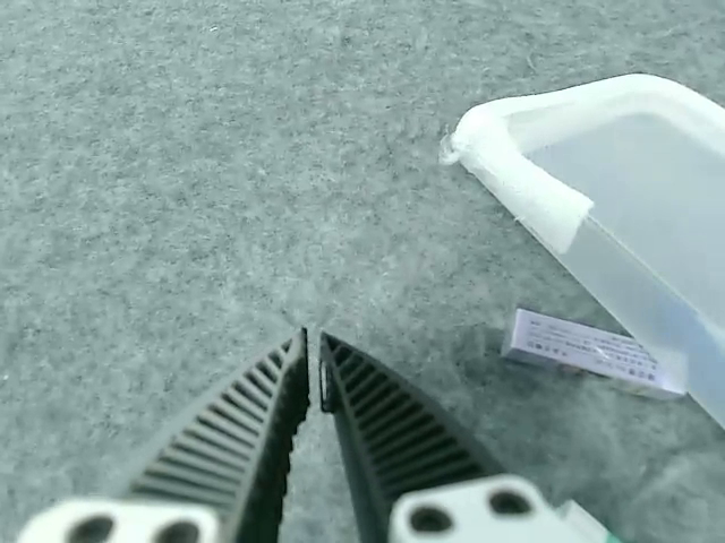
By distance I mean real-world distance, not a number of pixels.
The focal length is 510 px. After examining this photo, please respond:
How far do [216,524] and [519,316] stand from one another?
0.446 feet

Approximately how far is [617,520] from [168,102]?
26.5 cm

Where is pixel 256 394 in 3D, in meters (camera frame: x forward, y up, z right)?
(0.102, -0.024, -0.021)

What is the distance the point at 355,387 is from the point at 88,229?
6.85 inches

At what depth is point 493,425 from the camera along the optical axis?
181 millimetres

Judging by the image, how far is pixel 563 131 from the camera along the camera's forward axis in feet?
0.791

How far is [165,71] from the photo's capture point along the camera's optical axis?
0.273m

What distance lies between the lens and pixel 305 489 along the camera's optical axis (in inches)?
6.83

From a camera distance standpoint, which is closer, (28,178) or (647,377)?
(647,377)

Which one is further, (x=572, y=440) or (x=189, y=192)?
(x=189, y=192)

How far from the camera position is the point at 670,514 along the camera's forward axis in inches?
6.53

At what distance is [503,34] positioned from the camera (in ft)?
0.920

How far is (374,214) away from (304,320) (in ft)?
0.190

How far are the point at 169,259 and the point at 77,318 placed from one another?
4.2cm

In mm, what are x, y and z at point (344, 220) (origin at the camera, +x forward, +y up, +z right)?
(224, 24, -7)

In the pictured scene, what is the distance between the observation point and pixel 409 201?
0.747 feet

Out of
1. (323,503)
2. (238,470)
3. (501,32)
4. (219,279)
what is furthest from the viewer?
(501,32)

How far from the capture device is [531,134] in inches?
9.24

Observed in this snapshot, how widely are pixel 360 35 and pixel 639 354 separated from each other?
8.42 inches

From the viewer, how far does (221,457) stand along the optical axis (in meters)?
0.086

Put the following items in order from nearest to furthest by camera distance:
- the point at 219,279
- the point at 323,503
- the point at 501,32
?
the point at 323,503
the point at 219,279
the point at 501,32

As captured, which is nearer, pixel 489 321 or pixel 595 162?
pixel 489 321

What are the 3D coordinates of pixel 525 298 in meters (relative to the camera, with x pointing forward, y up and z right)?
(0.203, -0.009, 0.065)
